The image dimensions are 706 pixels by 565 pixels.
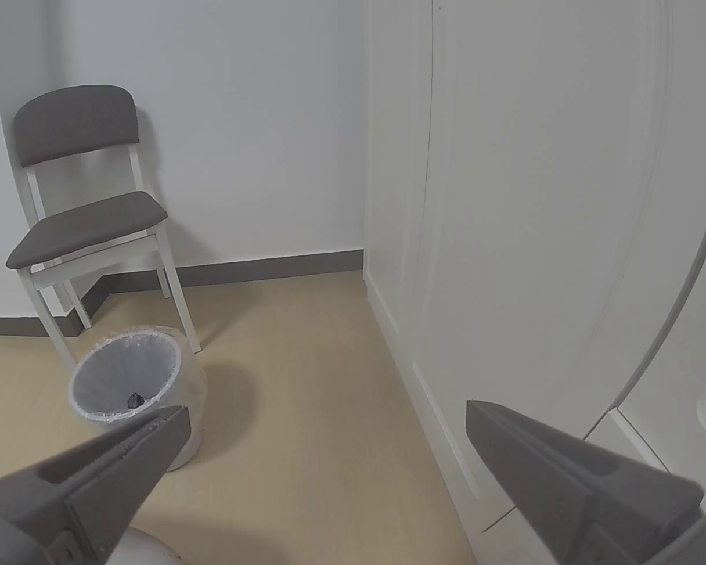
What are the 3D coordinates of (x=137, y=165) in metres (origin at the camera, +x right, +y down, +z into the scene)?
(-0.692, -0.372, 0.782)

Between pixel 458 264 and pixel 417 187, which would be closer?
pixel 458 264

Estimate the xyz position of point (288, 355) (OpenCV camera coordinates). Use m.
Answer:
(-0.181, 0.211, 0.844)

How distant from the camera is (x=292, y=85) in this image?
841 mm

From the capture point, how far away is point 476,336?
15.85 inches

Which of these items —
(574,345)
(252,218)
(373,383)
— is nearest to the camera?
(574,345)

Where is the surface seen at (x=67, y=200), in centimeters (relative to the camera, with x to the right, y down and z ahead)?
(-102.6, -28.1, 77.8)

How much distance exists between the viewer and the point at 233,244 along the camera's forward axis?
1084mm

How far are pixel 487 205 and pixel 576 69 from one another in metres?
0.182

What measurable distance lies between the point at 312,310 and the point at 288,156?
53.9 cm

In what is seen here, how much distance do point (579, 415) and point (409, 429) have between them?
1.567ft

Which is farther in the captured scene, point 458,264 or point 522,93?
point 458,264

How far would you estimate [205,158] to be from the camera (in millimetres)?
897

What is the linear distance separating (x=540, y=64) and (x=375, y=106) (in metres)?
0.522

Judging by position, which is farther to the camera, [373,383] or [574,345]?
[373,383]

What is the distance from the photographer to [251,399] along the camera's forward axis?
707mm

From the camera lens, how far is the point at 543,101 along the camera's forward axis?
228 millimetres

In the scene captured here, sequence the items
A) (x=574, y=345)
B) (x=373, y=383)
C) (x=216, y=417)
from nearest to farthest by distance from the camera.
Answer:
1. (x=574, y=345)
2. (x=216, y=417)
3. (x=373, y=383)

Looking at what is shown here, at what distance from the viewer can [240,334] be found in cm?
90.4

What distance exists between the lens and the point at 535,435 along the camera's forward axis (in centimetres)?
6.9

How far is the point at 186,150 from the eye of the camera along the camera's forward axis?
34.01 inches

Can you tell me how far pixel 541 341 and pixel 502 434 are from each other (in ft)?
0.844

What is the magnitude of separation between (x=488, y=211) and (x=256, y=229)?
90.5 centimetres
